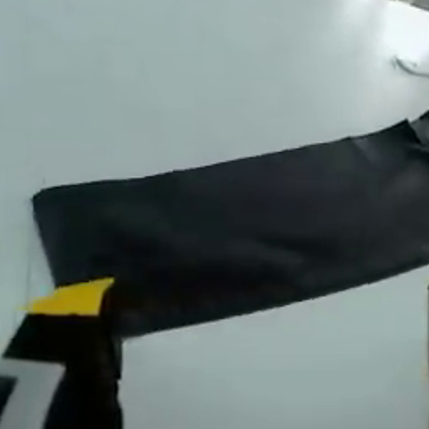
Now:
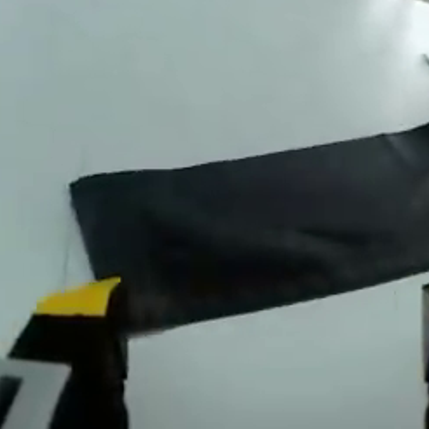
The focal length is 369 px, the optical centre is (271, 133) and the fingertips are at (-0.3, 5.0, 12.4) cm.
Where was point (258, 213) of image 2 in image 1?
[220, 222]
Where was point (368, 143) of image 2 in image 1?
[336, 147]
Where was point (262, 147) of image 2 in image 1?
[227, 153]
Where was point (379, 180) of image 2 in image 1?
[345, 184]
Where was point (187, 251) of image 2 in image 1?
[147, 262]
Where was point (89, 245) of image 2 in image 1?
[52, 257]
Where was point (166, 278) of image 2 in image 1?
[129, 288]
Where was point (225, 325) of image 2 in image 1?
[189, 334]
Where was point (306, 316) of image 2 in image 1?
[272, 323]
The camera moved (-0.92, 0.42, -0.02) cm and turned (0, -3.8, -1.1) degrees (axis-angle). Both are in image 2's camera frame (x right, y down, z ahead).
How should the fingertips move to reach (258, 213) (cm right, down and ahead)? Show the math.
In image 1: (220, 222)
Lens distortion: too large to triangulate
Depth by eye ≈ 20.6 cm
Right of the camera = (x - centre x) · depth / focal length = (258 - 271) · 20.6 / 369 = -0.7 cm
Down from the camera = (y - centre y) · depth / focal length = (213 - 133) · 20.6 / 369 = 4.5 cm
Offset = (right, down, depth) - fingertips = (-0.7, 4.5, 20.6) - (-0.3, 5.0, 12.4) = (-0.4, -0.5, 8.2) cm
Is that point where the fingertips would close? no
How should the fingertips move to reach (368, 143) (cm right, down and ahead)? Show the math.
In image 1: (336, 147)
Lens distortion: small
Without the rotation = (336, 147) rotated by (0, 3.8, 1.1) degrees = (361, 149)
Parallax in x = 361 - 368 = -7 px, too small to triangulate
Depth by eye ≈ 29.5 cm
Right of the camera ≈ 8.0 cm
Down from the camera ≈ 0.8 cm
Offset = (right, down, depth) - fingertips = (8.0, 0.8, 29.5) - (-0.3, 5.0, 12.4) = (8.3, -4.2, 17.1) cm
Is that point where the fingertips would close? no
